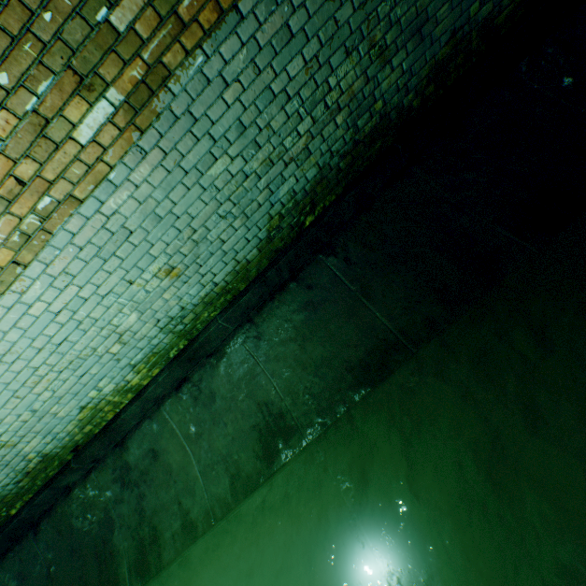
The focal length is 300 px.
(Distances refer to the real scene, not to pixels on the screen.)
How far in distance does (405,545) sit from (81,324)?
3092mm

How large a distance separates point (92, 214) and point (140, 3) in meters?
1.27

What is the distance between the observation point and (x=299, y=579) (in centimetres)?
239

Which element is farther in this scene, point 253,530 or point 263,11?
point 253,530

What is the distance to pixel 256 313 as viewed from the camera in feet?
10.7

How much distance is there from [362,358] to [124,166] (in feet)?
7.94

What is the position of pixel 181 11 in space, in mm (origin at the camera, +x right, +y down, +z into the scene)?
(-628, -1589, 1705)

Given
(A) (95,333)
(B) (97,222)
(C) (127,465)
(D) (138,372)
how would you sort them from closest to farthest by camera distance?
(B) (97,222)
(A) (95,333)
(D) (138,372)
(C) (127,465)

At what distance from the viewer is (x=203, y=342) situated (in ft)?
10.7

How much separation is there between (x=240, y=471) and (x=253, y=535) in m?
0.53

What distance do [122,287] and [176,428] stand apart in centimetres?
179

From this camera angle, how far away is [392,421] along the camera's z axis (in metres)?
2.54

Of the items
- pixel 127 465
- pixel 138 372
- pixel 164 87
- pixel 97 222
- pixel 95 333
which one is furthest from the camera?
pixel 127 465

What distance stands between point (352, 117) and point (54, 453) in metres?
4.72

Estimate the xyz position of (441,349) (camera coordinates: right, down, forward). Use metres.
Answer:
(1.28, 0.49, 2.57)

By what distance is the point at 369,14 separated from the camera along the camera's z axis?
85.7 inches

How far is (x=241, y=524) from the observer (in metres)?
2.84

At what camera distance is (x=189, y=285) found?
2.86 m

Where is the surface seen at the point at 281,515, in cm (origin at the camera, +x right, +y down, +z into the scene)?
(-10, 201, 268)

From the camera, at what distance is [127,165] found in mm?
2041

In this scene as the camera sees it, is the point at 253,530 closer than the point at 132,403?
Yes

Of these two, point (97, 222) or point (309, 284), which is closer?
point (97, 222)

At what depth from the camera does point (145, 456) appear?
3.45 meters
